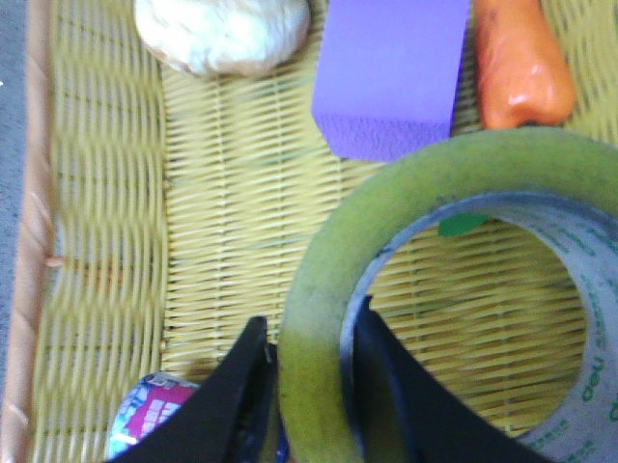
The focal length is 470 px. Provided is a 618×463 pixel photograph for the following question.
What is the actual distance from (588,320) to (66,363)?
21.8 centimetres

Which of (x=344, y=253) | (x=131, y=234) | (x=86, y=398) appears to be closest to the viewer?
(x=344, y=253)

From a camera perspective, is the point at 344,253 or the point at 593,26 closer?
the point at 344,253

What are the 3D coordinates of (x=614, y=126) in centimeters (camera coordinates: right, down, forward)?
(13.0, -3.9, 20.2)

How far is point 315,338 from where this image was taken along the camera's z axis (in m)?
0.102

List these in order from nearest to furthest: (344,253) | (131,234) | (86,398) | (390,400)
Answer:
1. (390,400)
2. (344,253)
3. (86,398)
4. (131,234)

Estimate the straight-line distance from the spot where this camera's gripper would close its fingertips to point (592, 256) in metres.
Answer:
0.077

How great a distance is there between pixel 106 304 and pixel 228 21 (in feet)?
0.518

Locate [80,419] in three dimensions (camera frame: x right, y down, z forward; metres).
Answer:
(-0.106, 0.093, 0.225)

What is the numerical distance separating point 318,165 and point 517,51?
112 millimetres

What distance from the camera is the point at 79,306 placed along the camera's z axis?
0.239m

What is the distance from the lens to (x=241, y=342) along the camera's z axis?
9.8 cm

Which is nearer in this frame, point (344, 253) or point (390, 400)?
point (390, 400)

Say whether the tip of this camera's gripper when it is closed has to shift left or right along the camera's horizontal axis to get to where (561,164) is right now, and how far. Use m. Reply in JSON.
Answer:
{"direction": "right", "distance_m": 0.051}

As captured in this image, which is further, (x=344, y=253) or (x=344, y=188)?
(x=344, y=188)

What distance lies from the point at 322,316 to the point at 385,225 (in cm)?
2.4

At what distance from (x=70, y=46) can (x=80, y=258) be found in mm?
116

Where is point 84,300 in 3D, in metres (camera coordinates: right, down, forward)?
(-0.112, 0.040, 0.242)

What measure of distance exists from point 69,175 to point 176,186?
0.191 feet

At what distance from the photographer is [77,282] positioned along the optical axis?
0.794 feet

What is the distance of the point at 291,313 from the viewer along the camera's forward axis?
10.3cm

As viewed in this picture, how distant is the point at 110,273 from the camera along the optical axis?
0.254 m

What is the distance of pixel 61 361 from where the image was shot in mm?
227

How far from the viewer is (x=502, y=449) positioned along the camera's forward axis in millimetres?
64

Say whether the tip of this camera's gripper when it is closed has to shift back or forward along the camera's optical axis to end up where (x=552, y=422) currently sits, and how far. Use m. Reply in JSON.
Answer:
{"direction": "forward", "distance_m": 0.026}

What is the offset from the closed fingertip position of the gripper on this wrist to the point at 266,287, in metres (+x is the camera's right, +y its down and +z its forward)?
(-0.024, 0.005, 0.142)

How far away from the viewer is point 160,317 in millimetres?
264
